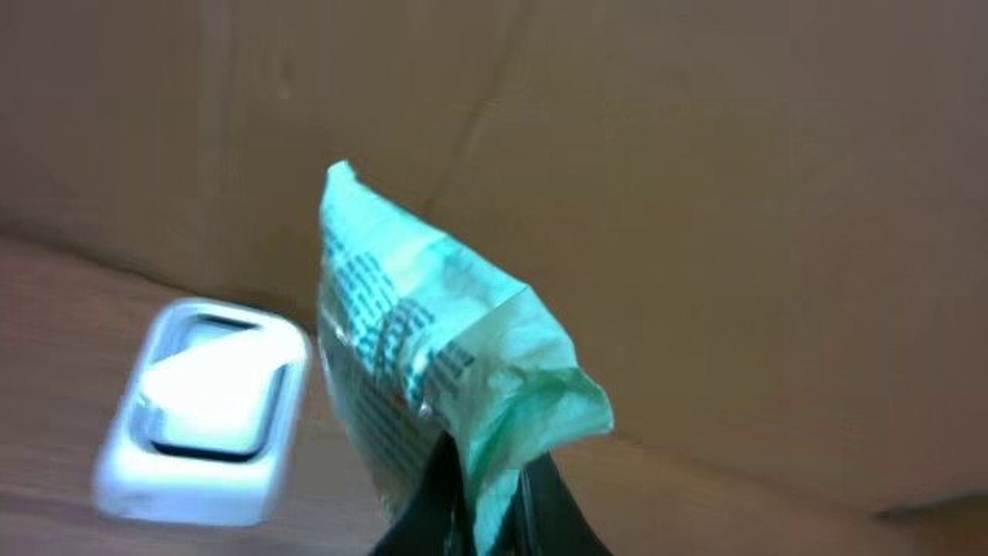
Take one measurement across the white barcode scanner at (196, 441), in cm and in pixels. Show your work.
True size ≈ 14.2 cm
Edges: (179, 523), (227, 304)
Size in the image = sqrt((227 - 179)^2 + (523 - 304)^2) = 224 px
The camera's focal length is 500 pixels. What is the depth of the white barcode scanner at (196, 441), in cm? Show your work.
Distance = focal length * true size / size in the image = 500 * 14.2 / 224 = 31.7 cm
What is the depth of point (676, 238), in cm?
32.6
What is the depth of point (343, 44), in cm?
25.1
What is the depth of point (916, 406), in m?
0.439
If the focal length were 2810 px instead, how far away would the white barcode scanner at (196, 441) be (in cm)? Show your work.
Distance = focal length * true size / size in the image = 2810 * 14.2 / 224 = 178.1 cm
